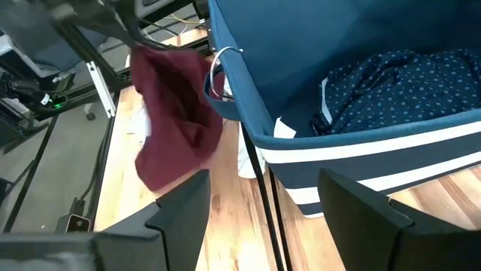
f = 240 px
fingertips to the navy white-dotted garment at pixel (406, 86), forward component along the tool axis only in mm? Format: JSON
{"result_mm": 253}
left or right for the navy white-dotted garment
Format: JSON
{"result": "right"}
